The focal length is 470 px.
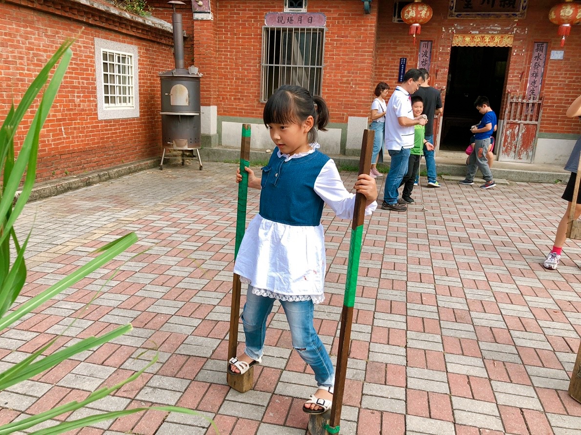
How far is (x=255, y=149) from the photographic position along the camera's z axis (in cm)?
1077

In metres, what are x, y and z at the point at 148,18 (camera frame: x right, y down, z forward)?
(-2.80, -3.92, 9.22)

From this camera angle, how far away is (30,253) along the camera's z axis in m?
4.46

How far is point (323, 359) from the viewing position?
2317 mm

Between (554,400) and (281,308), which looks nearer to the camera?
(554,400)

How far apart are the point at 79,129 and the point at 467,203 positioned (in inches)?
253

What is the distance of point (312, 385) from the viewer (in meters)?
2.69

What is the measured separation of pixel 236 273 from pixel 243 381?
2.04ft

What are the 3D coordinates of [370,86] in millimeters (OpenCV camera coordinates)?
(1742, -2843, 10181)

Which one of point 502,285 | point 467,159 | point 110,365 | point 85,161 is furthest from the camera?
point 467,159

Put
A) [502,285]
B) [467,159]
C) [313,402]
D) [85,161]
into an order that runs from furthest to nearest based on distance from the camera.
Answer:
[467,159], [85,161], [502,285], [313,402]

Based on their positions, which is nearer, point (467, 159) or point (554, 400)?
point (554, 400)

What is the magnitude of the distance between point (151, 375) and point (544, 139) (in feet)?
33.0

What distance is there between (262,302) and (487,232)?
179 inches

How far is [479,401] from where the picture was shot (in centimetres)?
261

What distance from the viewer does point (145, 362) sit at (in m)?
2.85

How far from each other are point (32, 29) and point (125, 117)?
2552mm

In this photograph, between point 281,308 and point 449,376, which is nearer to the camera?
point 449,376

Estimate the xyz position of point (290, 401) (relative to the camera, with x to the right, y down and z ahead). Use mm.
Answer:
(0, 1001, 2547)

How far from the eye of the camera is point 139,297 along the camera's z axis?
3.70 metres

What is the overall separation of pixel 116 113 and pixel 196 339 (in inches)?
260

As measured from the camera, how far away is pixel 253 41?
10.3 metres

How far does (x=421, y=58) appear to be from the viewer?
10.3m
